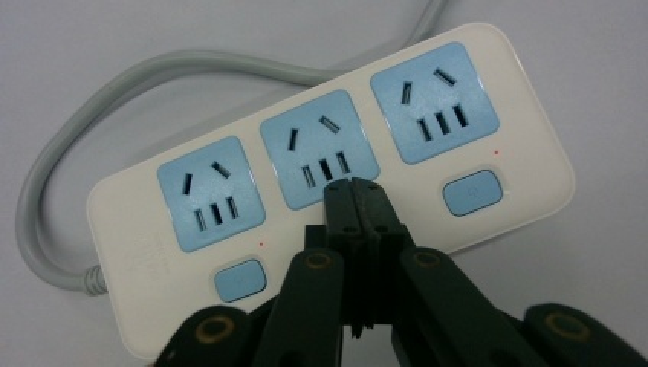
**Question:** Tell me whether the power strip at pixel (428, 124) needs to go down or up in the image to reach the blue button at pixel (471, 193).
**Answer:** Down.

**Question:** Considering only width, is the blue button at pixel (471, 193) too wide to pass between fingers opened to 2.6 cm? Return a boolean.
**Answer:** False

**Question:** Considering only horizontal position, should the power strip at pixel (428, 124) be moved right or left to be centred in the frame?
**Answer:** Left.

